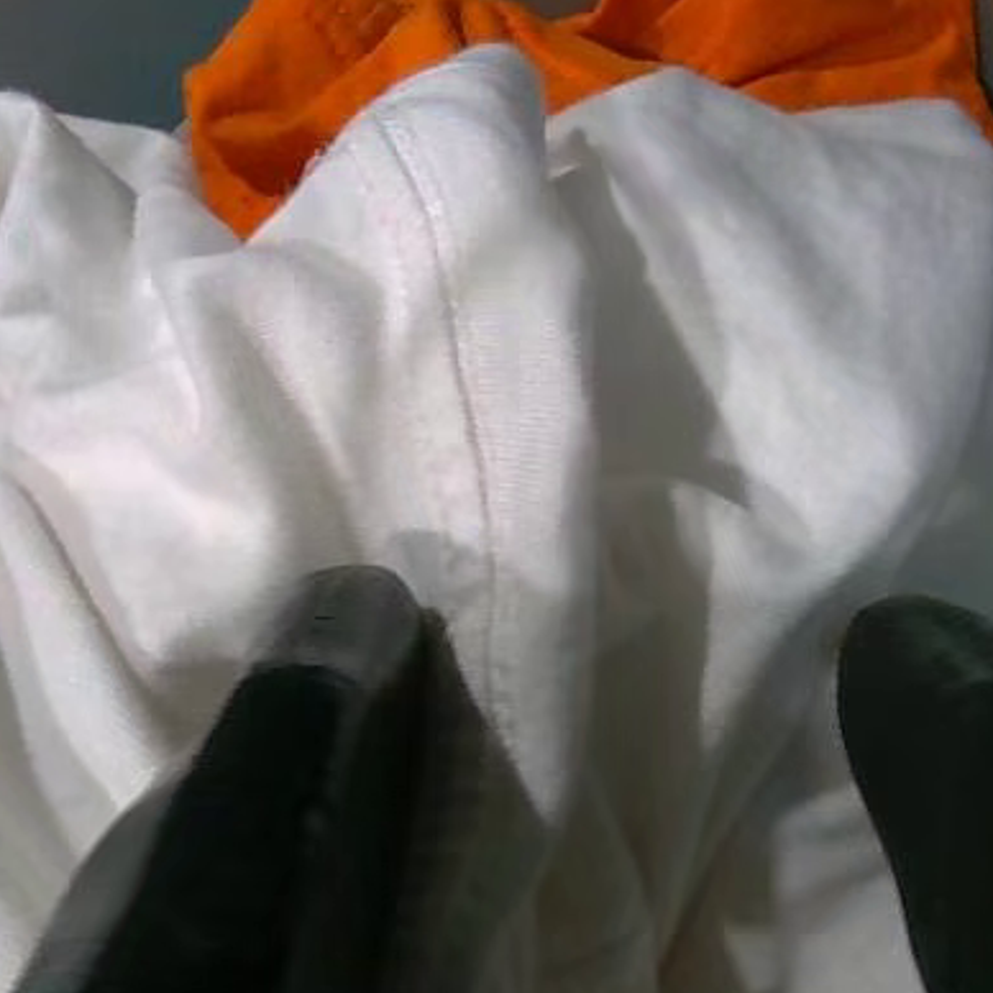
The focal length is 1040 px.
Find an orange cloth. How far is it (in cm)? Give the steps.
Position in the image: (807, 29)
Opposite edges: (186, 103), (972, 16)
Size in the image = √((972 − 186)² + (103 − 16)²) = 791 px
Actual size ≈ 17.8 cm
Distance from the camera = focal length × actual size ÷ size in the image = 1040 × 17.8 ÷ 791 = 23.4 cm
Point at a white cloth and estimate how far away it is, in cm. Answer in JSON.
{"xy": [638, 372], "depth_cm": 11.7}
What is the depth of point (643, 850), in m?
0.104
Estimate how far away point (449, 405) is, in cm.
10.1
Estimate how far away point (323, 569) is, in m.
0.096
